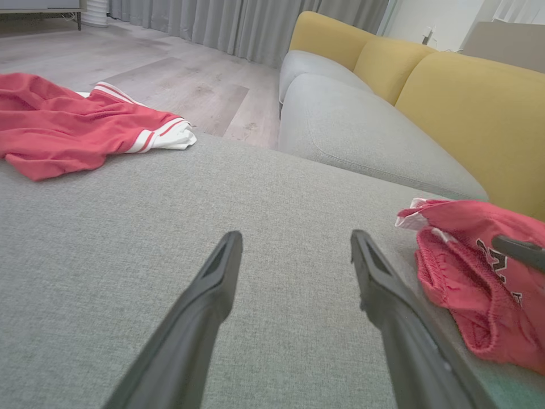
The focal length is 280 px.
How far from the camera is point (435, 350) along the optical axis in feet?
0.187

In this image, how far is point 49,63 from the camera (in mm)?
1593

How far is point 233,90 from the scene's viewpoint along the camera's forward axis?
2.145 meters

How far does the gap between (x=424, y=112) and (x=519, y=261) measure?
1.272 meters

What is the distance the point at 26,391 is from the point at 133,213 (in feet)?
0.474

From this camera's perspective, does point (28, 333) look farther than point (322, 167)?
No

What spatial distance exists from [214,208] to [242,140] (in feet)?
3.884

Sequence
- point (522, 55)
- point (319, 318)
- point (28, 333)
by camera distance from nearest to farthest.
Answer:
point (28, 333) → point (319, 318) → point (522, 55)

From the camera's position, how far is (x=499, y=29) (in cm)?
130.9

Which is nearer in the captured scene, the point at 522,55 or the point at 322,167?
the point at 322,167

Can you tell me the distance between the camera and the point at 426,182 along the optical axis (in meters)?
0.659

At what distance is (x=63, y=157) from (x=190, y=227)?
0.467ft

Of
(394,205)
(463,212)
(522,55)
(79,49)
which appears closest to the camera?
(463,212)

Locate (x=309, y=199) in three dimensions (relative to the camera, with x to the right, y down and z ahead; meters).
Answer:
(0.047, -0.006, 0.343)

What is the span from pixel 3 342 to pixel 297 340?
0.177 m

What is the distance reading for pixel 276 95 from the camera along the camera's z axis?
93.40 inches

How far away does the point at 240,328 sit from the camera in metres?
0.193

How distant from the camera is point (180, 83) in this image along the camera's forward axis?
1.925 m

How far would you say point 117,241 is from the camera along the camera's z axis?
0.227 meters

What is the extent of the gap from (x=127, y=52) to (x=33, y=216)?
249.2 cm

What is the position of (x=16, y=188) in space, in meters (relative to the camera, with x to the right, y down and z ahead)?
(-0.225, -0.014, 0.253)

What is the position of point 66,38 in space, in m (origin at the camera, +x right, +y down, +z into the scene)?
(-1.482, -1.191, 2.078)

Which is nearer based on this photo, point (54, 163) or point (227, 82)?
point (54, 163)
